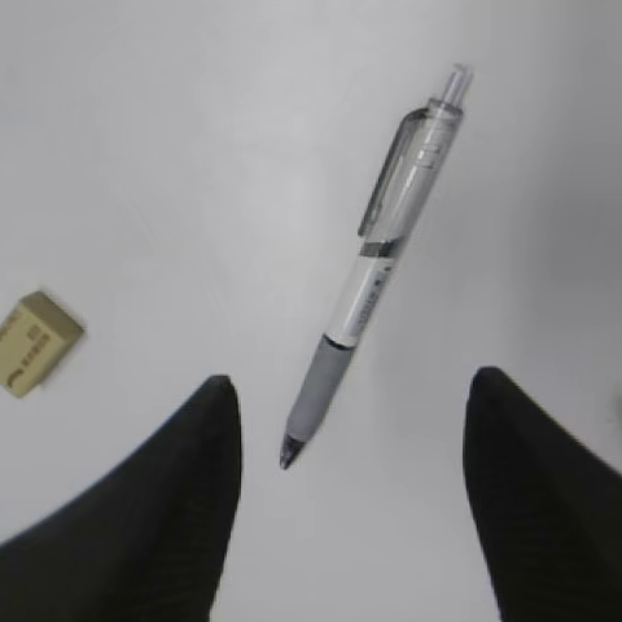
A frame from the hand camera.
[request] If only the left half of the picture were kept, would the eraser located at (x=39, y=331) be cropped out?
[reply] no
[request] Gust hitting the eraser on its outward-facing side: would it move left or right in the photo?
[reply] right
